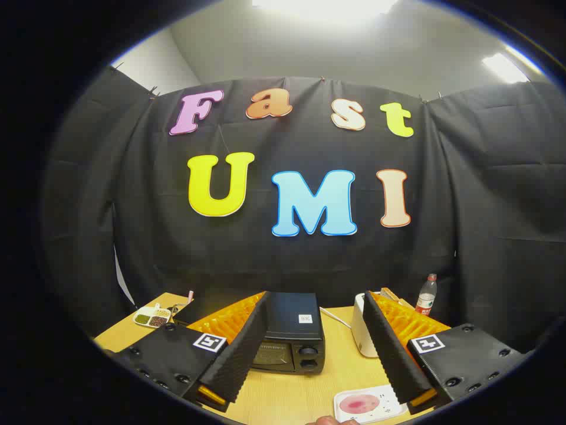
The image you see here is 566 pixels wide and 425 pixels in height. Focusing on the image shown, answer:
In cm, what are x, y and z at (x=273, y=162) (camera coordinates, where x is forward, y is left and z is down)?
(77.4, 4.7, -23.8)

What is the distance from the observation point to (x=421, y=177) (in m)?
0.743

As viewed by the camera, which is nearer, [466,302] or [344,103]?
[466,302]

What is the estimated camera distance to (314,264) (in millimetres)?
743

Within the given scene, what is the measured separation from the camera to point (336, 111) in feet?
2.584

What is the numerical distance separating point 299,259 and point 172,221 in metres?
0.601

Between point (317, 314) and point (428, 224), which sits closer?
point (317, 314)

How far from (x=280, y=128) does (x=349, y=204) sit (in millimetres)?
496

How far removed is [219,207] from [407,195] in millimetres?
845

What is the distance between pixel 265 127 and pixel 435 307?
1352 millimetres

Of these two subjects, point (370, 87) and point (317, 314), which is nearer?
point (317, 314)

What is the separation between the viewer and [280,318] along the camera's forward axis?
357 mm

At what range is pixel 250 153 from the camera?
2.548 feet

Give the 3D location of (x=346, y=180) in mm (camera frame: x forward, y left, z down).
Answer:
(761, -266, -155)

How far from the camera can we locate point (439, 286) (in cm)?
64.4

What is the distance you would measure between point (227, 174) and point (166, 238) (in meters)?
0.447

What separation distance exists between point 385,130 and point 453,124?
41.0cm

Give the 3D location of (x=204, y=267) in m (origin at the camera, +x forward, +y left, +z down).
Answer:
(0.748, 0.356, 0.266)

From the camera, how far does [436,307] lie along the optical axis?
61.8cm

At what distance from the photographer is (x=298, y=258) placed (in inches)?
29.41

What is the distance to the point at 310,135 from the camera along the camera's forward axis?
0.780 meters
